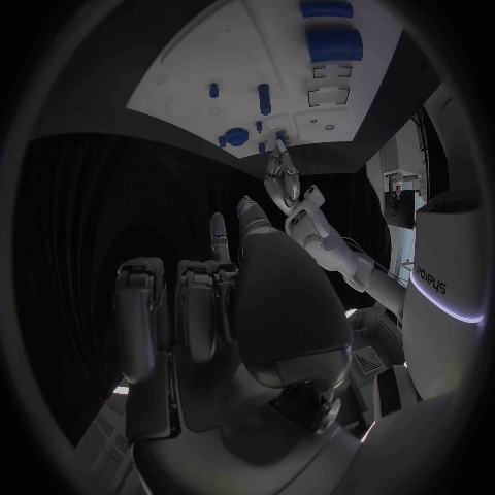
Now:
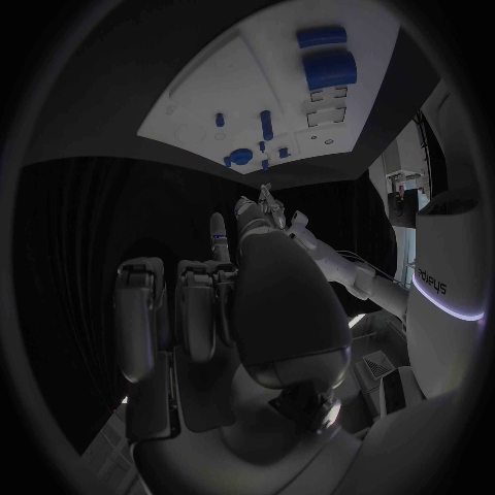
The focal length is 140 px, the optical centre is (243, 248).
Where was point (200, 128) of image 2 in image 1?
[193, 101]
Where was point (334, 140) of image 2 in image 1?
[335, 126]
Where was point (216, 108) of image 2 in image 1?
[210, 78]
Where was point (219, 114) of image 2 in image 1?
[213, 85]
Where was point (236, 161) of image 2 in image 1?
[231, 142]
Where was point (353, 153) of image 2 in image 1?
[353, 142]
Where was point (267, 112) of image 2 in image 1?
[266, 86]
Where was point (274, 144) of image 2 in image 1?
[272, 125]
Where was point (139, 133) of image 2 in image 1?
[129, 106]
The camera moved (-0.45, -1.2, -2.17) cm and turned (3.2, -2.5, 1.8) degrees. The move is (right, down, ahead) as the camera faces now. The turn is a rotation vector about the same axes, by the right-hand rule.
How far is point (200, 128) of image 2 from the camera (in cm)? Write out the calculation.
Match in image 1: (193, 101)
Lens distortion: too large to triangulate
Depth by eye ≈ 22.5 cm
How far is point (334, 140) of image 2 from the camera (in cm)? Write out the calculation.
Match in image 1: (335, 126)
Lens distortion: too large to triangulate
Depth by eye ≈ 28.4 cm
